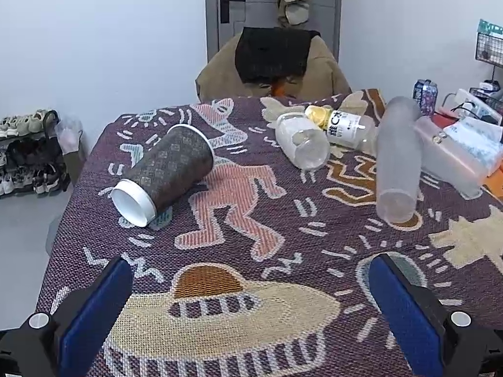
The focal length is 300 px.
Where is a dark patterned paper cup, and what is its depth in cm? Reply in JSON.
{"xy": [180, 160], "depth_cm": 37.0}
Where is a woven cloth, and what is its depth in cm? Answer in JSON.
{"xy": [250, 365], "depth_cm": 20.7}
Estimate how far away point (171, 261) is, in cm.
30.6
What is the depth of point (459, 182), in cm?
40.2
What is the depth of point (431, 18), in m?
1.015
